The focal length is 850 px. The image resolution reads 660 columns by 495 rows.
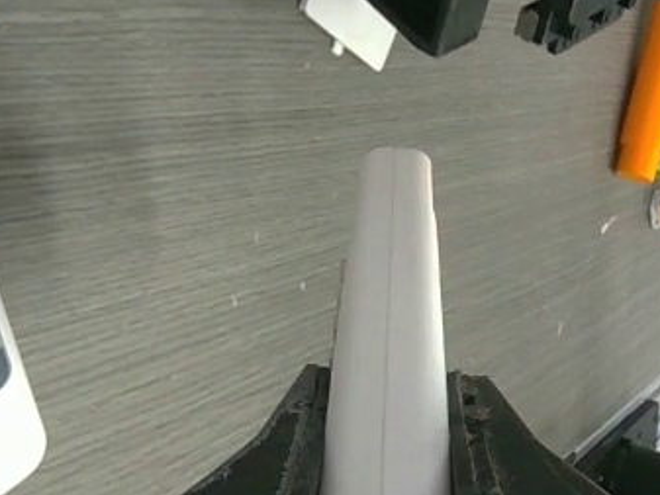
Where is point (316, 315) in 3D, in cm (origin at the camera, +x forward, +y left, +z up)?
(32.2, 0.4, -2.6)

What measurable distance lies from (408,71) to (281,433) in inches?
10.35

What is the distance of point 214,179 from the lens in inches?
10.76

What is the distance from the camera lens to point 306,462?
0.337 ft

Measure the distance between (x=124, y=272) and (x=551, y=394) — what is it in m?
0.339

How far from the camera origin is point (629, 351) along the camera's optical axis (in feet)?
2.050

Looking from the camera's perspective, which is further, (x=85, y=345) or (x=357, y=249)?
(x=85, y=345)

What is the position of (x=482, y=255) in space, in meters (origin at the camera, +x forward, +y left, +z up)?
(0.419, -0.078, -0.004)

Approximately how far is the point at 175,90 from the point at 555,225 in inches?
11.53

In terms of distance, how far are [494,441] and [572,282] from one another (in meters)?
0.434

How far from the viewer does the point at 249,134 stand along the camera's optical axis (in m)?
0.283

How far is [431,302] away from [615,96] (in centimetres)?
45.1

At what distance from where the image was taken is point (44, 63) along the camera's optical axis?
8.79 inches

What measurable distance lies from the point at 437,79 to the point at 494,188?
0.256ft

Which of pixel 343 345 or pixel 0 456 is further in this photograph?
pixel 0 456

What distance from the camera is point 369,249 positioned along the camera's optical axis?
14.6 centimetres

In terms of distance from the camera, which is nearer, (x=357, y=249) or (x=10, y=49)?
(x=357, y=249)

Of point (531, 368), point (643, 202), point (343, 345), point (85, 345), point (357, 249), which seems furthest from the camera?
point (643, 202)

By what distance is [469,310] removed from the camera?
1.367 ft

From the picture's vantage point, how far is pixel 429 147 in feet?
1.212

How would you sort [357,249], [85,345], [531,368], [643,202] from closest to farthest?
[357,249] < [85,345] < [531,368] < [643,202]

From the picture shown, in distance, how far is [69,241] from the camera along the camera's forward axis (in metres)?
0.235

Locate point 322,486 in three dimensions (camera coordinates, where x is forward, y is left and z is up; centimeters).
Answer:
(10.0, 0.1, -2.8)
